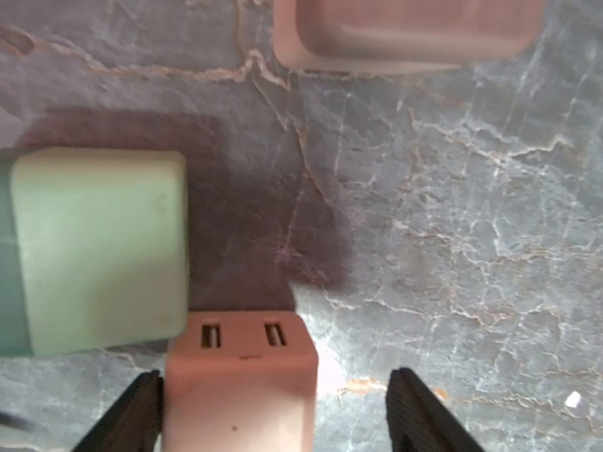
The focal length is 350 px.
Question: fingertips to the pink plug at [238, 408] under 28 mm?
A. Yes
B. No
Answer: A

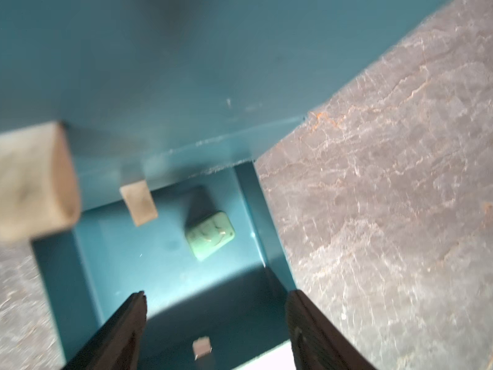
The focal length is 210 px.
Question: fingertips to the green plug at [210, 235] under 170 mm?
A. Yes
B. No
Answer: A

